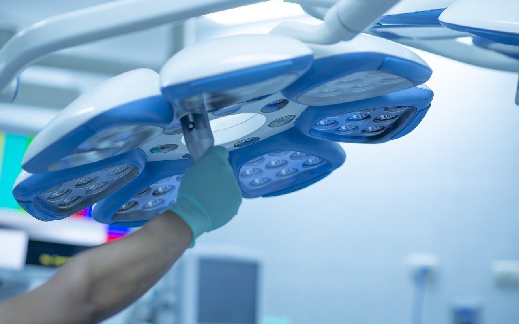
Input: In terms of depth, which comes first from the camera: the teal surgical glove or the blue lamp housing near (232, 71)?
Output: the blue lamp housing
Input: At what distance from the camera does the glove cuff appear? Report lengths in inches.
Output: 47.4 inches
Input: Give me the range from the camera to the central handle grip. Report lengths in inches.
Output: 47.2 inches
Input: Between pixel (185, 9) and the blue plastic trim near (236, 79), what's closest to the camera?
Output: the blue plastic trim near (236, 79)
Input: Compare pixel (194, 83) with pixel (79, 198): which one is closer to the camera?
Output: pixel (194, 83)
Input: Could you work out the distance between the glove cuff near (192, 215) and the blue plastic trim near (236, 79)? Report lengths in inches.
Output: 11.5 inches
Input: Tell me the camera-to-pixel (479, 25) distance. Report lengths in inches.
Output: 45.5 inches
